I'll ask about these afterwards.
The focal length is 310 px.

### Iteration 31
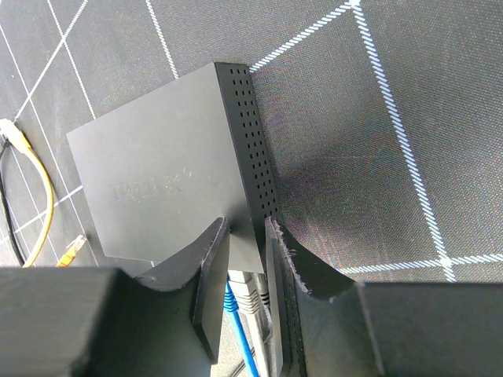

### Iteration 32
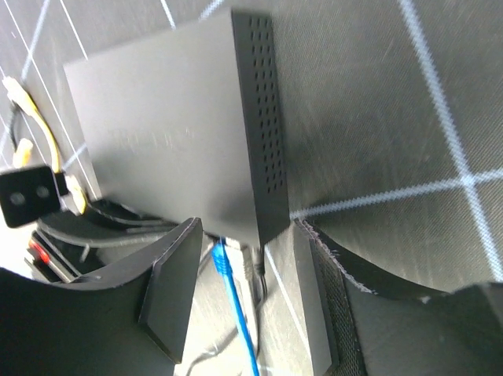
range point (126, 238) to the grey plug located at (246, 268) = 7.4 centimeters
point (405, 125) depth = 10.9 centimeters
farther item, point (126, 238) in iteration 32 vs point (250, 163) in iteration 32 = Point (126, 238) in iteration 32
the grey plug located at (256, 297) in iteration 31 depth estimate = 17.4 centimeters
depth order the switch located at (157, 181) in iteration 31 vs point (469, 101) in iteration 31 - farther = The switch located at (157, 181) in iteration 31
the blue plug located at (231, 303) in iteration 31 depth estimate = 17.9 centimeters
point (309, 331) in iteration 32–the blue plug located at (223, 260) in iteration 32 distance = 6.9 centimeters
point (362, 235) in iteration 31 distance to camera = 13.9 centimeters
